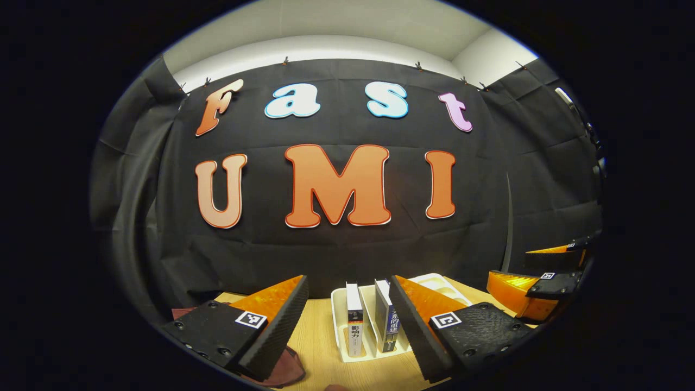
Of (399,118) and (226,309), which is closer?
(226,309)

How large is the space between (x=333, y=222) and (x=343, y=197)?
4.05 inches

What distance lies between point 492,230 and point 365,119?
936mm

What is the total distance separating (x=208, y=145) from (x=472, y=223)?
1.320m

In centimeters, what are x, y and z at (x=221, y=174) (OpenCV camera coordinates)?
(-50.9, -11.2, 56.9)

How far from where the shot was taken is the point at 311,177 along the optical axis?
589 millimetres

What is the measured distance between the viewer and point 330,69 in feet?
1.978

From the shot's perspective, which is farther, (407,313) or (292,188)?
(292,188)

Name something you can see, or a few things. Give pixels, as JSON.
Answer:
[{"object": "white bookshelf", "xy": [339, 326]}, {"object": "wooden table", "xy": [320, 348]}, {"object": "dark red schoolbag", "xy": [286, 369]}]

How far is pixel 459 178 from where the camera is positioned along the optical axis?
0.678 metres

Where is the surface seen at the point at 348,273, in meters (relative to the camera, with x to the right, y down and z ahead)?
(0.011, 0.338, 0.624)

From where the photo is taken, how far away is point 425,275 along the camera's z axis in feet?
1.558

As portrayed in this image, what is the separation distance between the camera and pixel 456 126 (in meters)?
0.670

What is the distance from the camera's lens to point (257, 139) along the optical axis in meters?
0.581

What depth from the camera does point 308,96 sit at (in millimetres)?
594

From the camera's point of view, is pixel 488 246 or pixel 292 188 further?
pixel 488 246

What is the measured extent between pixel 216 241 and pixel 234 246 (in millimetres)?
110

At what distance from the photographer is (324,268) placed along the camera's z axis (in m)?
0.611
